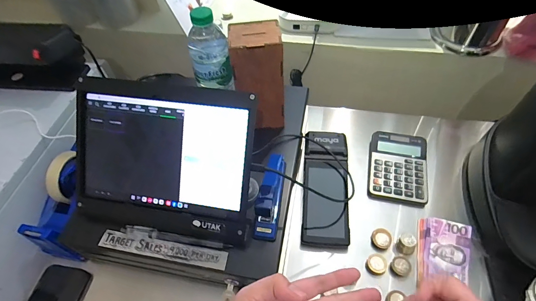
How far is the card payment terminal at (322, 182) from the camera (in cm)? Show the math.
Opposite edges: (326, 131), (325, 247)
Real size ≈ 21.1 cm
Apparent size = √((326 - 325)² + (247 - 131)²) = 116 px
Focal length ≈ 310 px
Distance from the camera = focal length × real size / apparent size = 310 × 21.1 / 116 = 56.4 cm
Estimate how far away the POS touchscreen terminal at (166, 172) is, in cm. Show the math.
Opposite edges: (77, 162), (251, 162)
Real size ≈ 24.6 cm
Apparent size = 251 - 77 = 174 px
Distance from the camera = focal length × real size / apparent size = 310 × 24.6 / 174 = 43.8 cm
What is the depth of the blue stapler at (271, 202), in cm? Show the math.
Opposite edges: (274, 153), (262, 240)
Real size ≈ 13.0 cm
Apparent size = √((274 - 262)² + (240 - 153)²) = 88 px
Distance from the camera = focal length × real size / apparent size = 310 × 13.0 / 88 = 45.8 cm
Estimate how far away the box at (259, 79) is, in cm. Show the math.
Opposite edges: (253, 21), (264, 127)
Real size ≈ 17.3 cm
Apparent size = √((264 - 253)² + (127 - 21)²) = 107 px
Distance from the camera = focal length × real size / apparent size = 310 × 17.3 / 107 = 50.1 cm
